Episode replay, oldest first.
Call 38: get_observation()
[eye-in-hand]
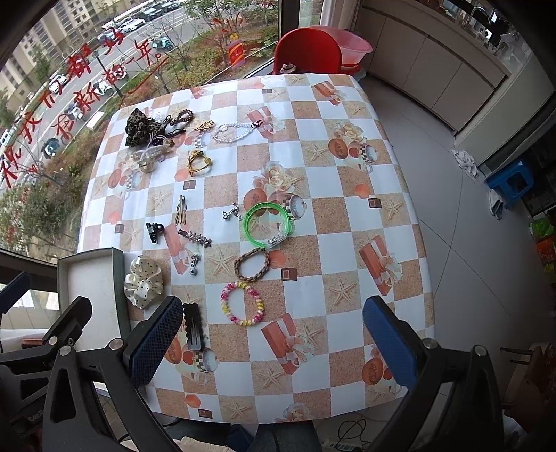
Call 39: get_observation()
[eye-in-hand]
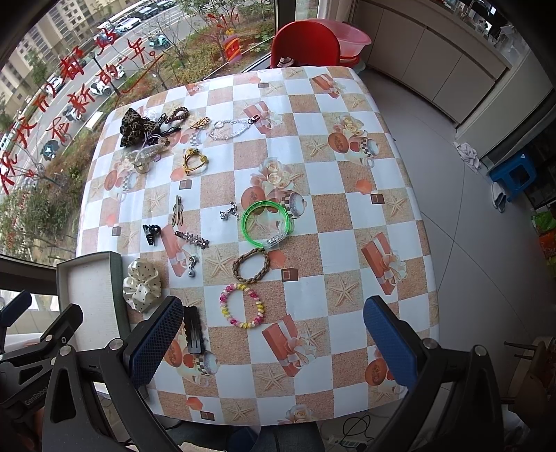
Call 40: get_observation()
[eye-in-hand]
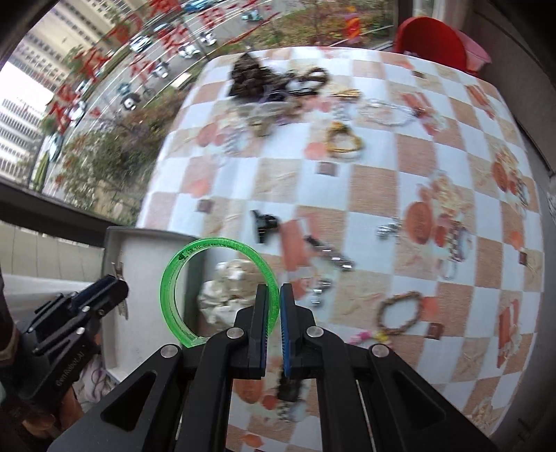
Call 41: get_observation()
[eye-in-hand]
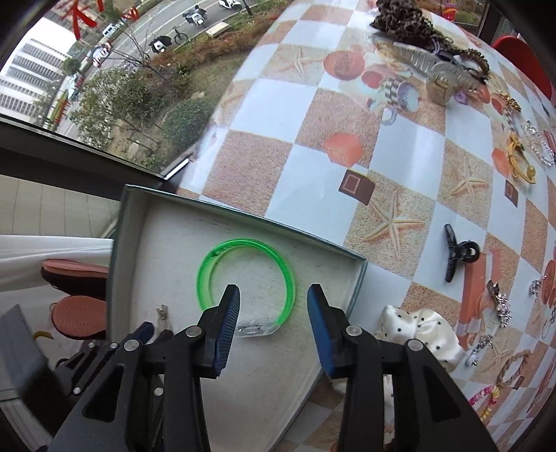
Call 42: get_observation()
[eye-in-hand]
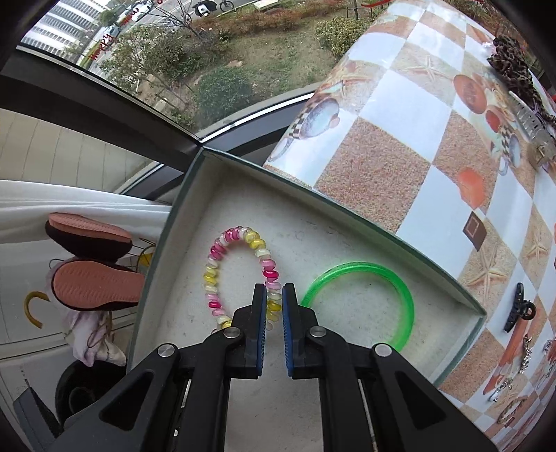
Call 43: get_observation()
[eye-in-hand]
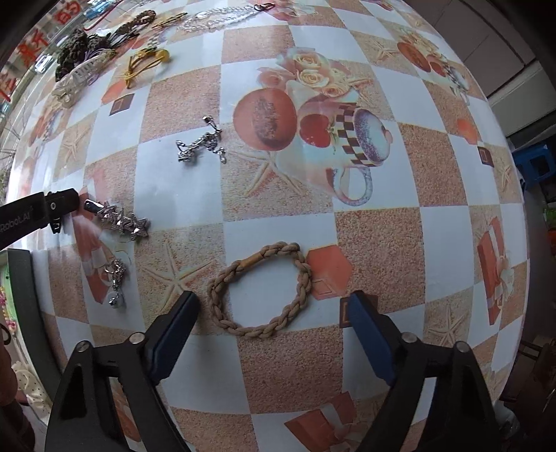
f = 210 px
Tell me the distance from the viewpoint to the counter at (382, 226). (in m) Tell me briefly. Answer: About 0.121 m from the camera.
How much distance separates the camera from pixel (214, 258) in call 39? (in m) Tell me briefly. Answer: 0.339 m, roughly.
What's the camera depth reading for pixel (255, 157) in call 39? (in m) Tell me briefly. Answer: About 0.379 m from the camera.
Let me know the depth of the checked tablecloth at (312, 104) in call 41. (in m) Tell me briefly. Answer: Roughly 0.160 m.
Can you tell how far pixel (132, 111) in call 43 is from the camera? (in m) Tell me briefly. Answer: Maybe 0.123 m.
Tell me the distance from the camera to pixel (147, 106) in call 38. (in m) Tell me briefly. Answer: About 0.457 m.
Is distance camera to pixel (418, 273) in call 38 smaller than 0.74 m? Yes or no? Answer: yes
